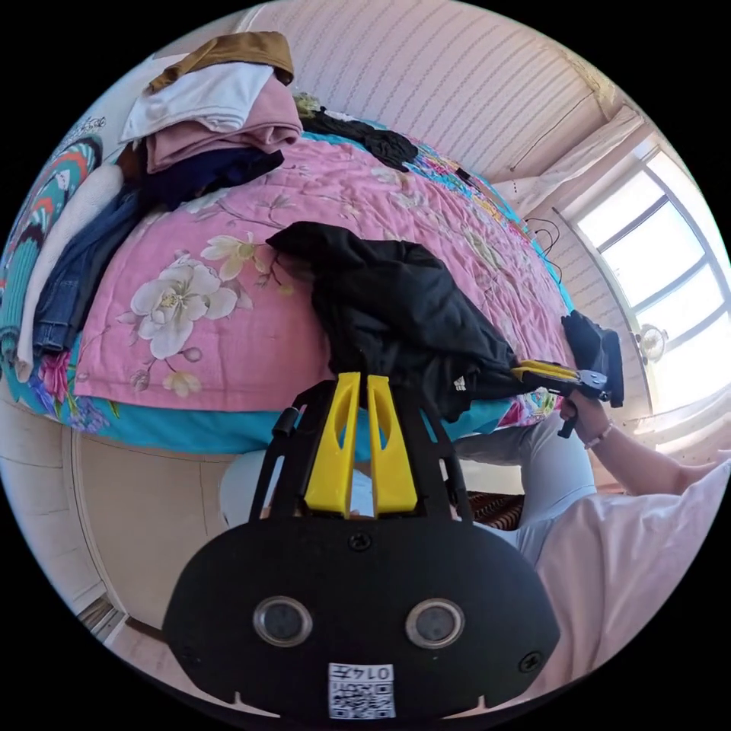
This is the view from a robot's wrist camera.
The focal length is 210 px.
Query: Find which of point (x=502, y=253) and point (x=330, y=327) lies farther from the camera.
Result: point (x=502, y=253)
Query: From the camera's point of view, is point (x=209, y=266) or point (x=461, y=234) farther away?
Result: point (x=461, y=234)
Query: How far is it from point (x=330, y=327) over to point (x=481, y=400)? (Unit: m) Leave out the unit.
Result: 0.265
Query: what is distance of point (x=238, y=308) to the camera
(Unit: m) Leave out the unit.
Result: 0.219
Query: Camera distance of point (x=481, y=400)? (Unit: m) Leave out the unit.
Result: 0.326
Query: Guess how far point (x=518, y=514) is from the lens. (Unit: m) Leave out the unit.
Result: 0.369
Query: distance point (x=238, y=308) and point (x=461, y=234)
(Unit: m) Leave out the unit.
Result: 0.652
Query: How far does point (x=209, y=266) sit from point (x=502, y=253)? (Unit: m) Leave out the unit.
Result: 0.893
